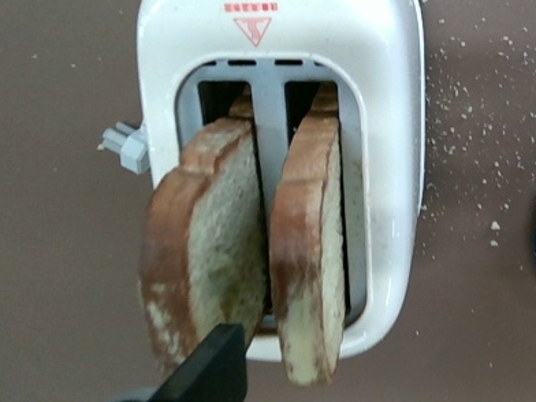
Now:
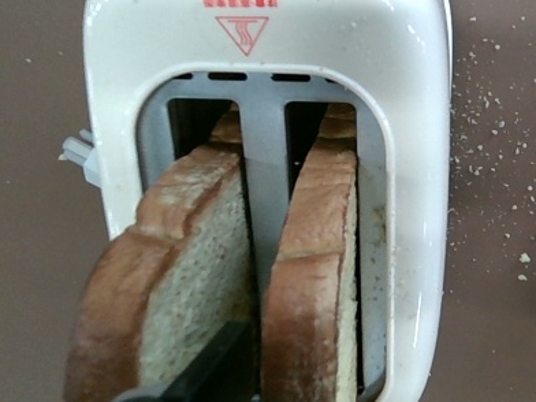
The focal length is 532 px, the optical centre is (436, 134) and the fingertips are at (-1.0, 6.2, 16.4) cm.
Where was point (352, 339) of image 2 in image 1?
[339, 264]
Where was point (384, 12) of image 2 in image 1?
[357, 13]
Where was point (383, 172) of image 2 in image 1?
[359, 132]
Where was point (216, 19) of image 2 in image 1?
[234, 20]
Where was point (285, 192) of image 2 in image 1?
[285, 148]
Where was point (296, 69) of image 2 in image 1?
[292, 55]
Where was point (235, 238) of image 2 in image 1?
[249, 185]
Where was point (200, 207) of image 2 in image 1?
[224, 154]
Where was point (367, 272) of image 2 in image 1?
[350, 212]
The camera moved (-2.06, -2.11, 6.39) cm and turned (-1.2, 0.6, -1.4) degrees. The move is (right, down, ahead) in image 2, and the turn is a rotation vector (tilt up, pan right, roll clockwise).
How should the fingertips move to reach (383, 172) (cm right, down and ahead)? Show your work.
Match in image 1: (359, 132)
Lens distortion: small
With the camera's turn undone = (359, 132) rotated by (1.2, -0.6, 1.4) degrees = (353, 119)
Disparity in y = 119 - 172 = -53 px
Pixels from centre = 119 - 134 = -15 px
Depth = (focal length * move down - pixels from centre * move ahead) / disparity = (532 * (-2.11) - (-15) * 6.39) / (-53) = (-1122.52 - (-95.85)) / (-53) = -1026.67 / (-53) = 19.4 cm
Right of the camera = (x - centre x) * depth / focal length = (383 - 436) * 19.4 / 532 = -1.9 cm
Down from the camera = (y - centre y) * depth / focal length = (172 - 134) * 19.4 / 532 = 1.4 cm
Offset = (right, down, depth) - fingertips = (-1.9, 1.4, 19.4) - (-1.0, 6.2, 16.4) = (-0.9, -4.8, 3.0) cm
Would the fingertips close on that exact spot? no
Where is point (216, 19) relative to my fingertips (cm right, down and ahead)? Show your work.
Match in image 1: (234, 20)
Lens distortion: small
With the camera's turn undone = (234, 20) rotated by (1.2, -0.6, 1.4) degrees = (230, 3)
Disparity in y = 3 - 19 = -16 px
Pixels from centre = 3 - 134 = -131 px
Depth = (focal length * move down - pixels from centre * move ahead) / disparity = (532 * (-2.11) - (-131) * 6.39) / (-16) = (-1122.52 - (-837.09)) / (-16) = -285.43 / (-16) = 17.8 cm
Right of the camera = (x - centre x) * depth / focal length = (216 - 436) * 17.8 / 532 = -7.4 cm
Down from the camera = (y - centre y) * depth / focal length = (19 - 134) * 17.8 / 532 = -3.8 cm
Offset = (right, down, depth) - fingertips = (-7.4, -3.8, 17.8) - (-1.0, 6.2, 16.4) = (-6.4, -10.0, 1.4) cm
Would the fingertips close on that exact spot? no
